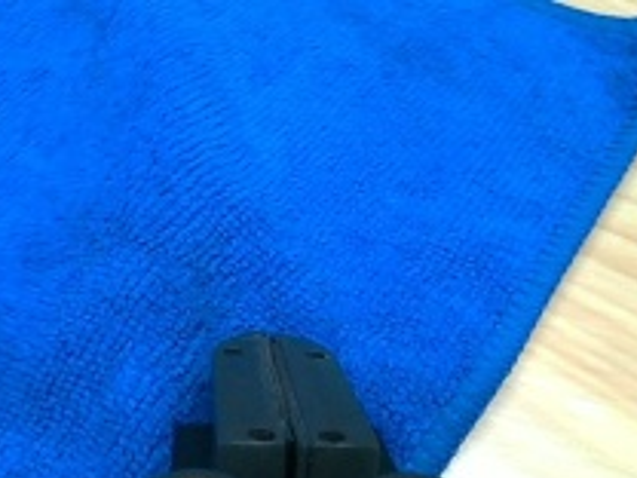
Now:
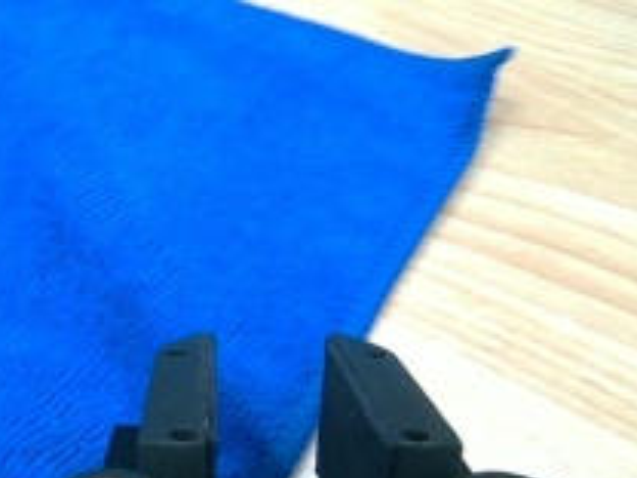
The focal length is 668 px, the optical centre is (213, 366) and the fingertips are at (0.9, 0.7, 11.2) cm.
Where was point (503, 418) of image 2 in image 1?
[607, 453]
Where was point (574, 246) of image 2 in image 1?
out of view
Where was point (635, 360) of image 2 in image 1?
out of view
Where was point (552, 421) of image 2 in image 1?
out of view
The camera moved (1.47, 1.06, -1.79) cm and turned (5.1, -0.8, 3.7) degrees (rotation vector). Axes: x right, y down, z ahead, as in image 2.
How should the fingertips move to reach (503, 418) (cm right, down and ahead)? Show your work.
Same point in image 1: (607, 453)
Lens distortion: small
Without the rotation = (607, 453) rotated by (-5.1, 0.8, -3.7) degrees = (632, 489)
Shift in x = 632 − 503 = 129 px
Pixels from centre = 632 − 213 = 419 px
Depth = (focal length × move right − pixels from centre × move ahead) / shift = (668 × 1.47 − 419 × (-1.79)) / 129 = (981.96 − (-750.01)) / 129 = 1731.97 / 129 = 13.4 cm
Right of the camera = (x − centre x) × depth / focal length = (503 − 213) × 13.4 / 668 = 5.8 cm
Down from the camera = (y − centre y) × depth / focal length = (418 − 366) × 13.4 / 668 = 1.0 cm
From the fingertips = (right, down, depth) − fingertips = (5.8, 1.0, 13.4) − (0.9, 0.7, 11.2) = (4.9, 0.3, 2.2) cm
Between the fingers? no
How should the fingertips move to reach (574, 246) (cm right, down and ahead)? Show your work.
Same point in image 1: out of view, so can't triangulate
Depth ≈ 15.4 cm
Right of the camera = (x − centre x) × depth / focal length = (574 − 213) × 15.4 / 668 = 8.3 cm
Down from the camera = (y − centre y) × depth / focal length = (246 − 366) × 15.4 / 668 = -2.8 cm
From the fingertips = (right, down, depth) − fingertips = (8.3, -2.8, 15.4) − (0.9, 0.7, 11.2) = (7.4, -3.5, 4.2) cm
Between the fingers? no
